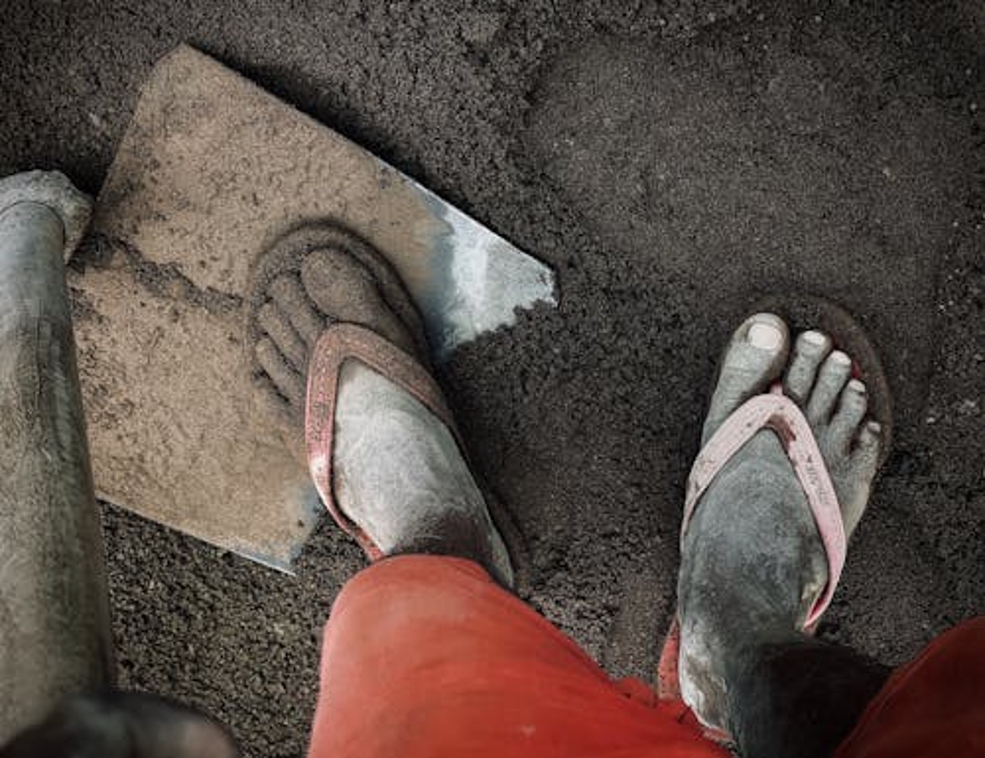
**Question:** the flip flop at (798, 455) broader than 6 cm
Write 1 for yes and 0 for no.
**Answer:** 1

**Question:** Measure the flip flop at (798, 455) for me, longest side.
**Answer:** Approx. 26.0 cm

